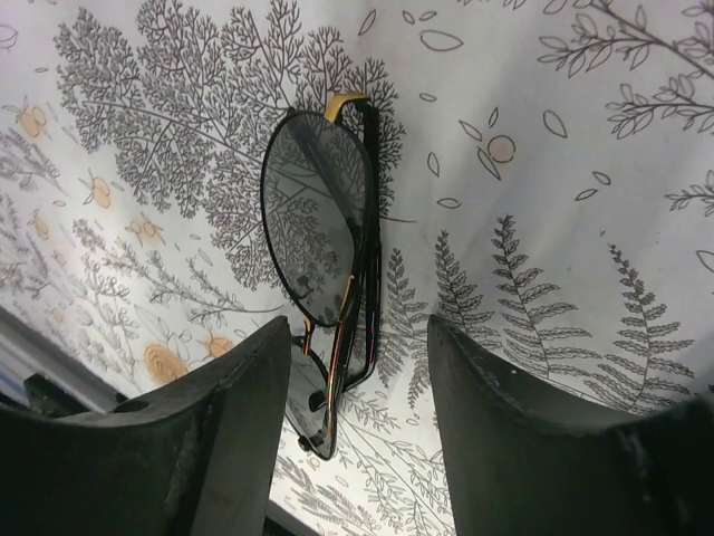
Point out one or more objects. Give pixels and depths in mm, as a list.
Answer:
- sunglasses [321, 240]: 157 mm

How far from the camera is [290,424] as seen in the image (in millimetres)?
217

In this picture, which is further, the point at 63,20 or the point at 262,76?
the point at 63,20

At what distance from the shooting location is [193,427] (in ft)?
0.22

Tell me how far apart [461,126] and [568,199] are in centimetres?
3.4

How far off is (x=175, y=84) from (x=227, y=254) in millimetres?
66

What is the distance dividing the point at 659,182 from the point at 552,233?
0.03 meters

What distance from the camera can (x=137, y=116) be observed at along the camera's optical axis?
0.17 m

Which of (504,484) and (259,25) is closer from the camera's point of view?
(504,484)

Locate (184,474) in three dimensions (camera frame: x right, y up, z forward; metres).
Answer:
(-0.025, -0.029, 0.062)

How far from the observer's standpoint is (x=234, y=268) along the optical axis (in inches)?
7.26

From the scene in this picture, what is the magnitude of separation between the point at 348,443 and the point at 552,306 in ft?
0.39

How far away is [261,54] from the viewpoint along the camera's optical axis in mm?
135

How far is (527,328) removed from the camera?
0.449 feet

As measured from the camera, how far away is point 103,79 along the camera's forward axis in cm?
17.0

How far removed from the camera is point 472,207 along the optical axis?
12.7cm

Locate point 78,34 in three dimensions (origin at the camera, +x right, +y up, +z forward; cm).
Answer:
(-10.8, 9.1, 16.5)

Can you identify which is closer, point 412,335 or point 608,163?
point 608,163
